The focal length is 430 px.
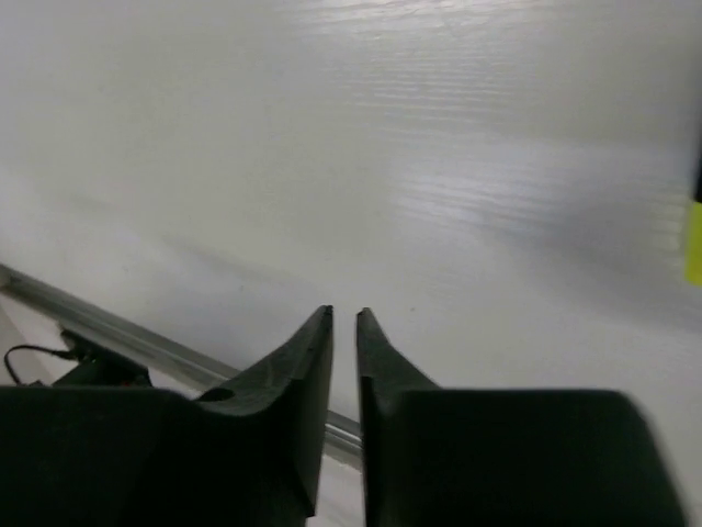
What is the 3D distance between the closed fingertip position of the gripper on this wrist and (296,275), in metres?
0.14

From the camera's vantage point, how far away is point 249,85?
0.23m

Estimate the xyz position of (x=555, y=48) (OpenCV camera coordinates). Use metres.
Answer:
(0.068, -0.074, 0.150)

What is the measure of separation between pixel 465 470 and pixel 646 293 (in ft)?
0.61

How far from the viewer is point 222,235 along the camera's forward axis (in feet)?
1.01

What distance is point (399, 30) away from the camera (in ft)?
0.57

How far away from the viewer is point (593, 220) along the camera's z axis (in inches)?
6.83

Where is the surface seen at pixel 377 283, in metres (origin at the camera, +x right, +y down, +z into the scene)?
(0.010, 0.014, 0.254)

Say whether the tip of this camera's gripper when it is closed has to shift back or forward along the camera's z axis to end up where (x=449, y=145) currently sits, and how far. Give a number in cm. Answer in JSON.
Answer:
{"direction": "forward", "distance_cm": 3.9}

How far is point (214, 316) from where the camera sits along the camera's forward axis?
37.8 cm

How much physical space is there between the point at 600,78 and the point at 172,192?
0.27 meters

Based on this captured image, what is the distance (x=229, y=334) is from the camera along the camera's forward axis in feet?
1.25

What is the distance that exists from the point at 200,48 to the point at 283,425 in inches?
8.93

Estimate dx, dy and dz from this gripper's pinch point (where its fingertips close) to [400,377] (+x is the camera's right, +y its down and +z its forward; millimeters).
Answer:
(14, 4, -63)

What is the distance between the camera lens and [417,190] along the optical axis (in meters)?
0.21

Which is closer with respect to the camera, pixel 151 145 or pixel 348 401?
pixel 151 145

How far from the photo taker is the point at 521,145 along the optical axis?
17.3 cm

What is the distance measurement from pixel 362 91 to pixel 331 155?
0.04 meters

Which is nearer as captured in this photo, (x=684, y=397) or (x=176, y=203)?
(x=684, y=397)

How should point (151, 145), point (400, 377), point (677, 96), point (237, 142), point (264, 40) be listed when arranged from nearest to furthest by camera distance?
1. point (400, 377)
2. point (677, 96)
3. point (264, 40)
4. point (237, 142)
5. point (151, 145)

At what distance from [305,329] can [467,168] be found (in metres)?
0.11

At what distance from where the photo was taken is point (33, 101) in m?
0.34

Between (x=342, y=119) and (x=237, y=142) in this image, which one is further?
(x=237, y=142)

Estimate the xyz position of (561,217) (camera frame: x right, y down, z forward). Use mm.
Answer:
(84, -18, 180)

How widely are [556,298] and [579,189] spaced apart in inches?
2.17

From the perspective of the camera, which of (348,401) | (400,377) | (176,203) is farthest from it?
(348,401)

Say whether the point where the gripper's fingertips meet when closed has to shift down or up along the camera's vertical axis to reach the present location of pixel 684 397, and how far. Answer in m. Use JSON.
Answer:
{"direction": "down", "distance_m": 0.044}
